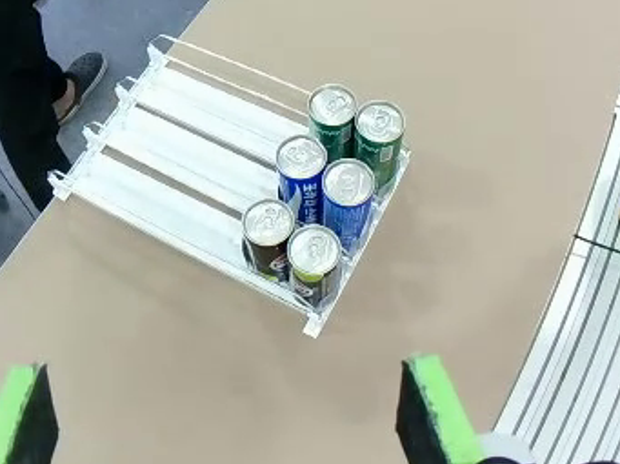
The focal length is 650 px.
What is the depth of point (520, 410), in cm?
74.3
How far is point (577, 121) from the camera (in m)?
0.784
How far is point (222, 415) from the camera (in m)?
0.671
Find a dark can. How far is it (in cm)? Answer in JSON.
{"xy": [268, 222], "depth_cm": 63.7}
